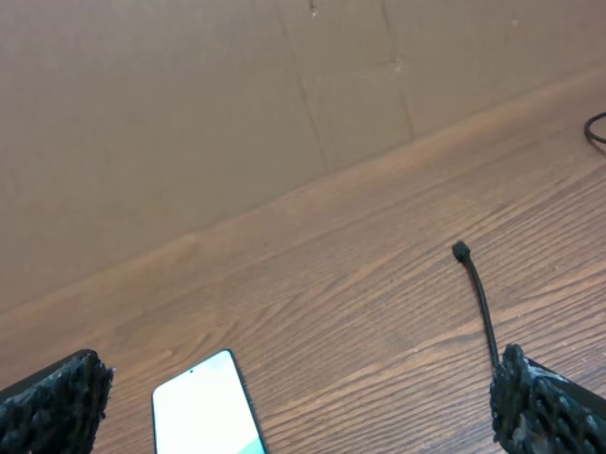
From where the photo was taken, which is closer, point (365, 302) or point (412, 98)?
point (365, 302)

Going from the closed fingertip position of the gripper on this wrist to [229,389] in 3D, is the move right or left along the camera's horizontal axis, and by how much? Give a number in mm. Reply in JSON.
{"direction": "left", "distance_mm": 57}

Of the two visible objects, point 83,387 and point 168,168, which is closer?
point 83,387

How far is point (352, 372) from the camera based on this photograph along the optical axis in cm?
30.4

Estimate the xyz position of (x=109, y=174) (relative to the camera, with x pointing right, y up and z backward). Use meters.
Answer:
(-0.269, 0.073, -0.571)

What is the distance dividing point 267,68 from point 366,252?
11.89 inches

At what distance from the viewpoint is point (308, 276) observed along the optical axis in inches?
16.76

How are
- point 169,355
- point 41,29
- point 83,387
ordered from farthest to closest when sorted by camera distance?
point 41,29 → point 169,355 → point 83,387

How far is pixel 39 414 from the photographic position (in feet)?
0.240

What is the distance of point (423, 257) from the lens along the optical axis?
0.391 m

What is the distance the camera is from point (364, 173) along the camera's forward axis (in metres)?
0.599

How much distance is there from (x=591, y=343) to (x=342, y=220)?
0.291m

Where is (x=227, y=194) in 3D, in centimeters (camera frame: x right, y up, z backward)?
(-11.3, 4.9, -62.0)

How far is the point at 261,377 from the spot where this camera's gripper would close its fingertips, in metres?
0.253

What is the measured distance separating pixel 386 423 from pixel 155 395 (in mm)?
193

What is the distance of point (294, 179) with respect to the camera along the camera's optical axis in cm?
63.4

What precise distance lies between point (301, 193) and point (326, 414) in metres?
0.377

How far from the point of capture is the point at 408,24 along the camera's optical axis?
1.911 feet

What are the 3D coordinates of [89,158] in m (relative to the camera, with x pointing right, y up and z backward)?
(-0.291, 0.094, -0.557)

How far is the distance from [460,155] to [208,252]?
35.9 cm

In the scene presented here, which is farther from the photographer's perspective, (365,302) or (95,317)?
(95,317)

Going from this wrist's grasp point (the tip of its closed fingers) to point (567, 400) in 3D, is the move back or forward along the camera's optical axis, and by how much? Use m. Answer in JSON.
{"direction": "back", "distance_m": 0.023}

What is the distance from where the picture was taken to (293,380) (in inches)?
12.48

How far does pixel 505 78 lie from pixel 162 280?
600 millimetres

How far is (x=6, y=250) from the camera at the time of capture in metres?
0.579

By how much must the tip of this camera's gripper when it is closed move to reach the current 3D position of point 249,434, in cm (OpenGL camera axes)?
(-3.6, -10.8, -18.3)

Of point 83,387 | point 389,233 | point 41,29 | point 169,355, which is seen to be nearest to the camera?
point 83,387
